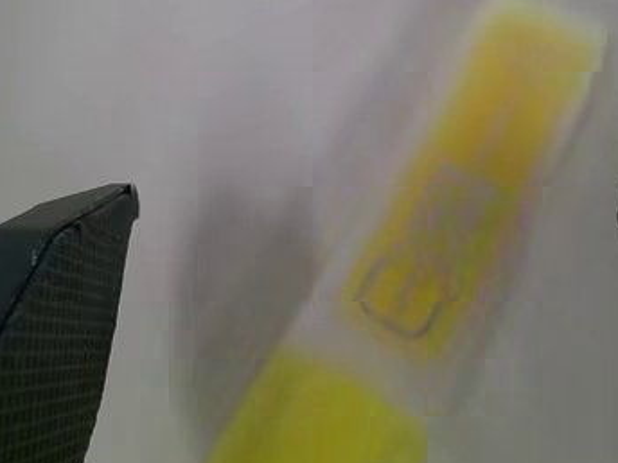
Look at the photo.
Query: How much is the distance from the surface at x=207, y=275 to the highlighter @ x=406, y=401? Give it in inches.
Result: 1.5 in.
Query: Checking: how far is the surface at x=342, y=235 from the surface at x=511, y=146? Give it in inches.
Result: 1.2 in.
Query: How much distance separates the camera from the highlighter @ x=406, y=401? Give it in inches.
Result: 4.0 in.
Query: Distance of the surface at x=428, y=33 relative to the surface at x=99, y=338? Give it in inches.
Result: 3.2 in.
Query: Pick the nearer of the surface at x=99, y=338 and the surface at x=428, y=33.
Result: The surface at x=99, y=338.
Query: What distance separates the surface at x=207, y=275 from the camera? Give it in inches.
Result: 4.5 in.
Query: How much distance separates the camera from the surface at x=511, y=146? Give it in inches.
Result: 4.6 in.
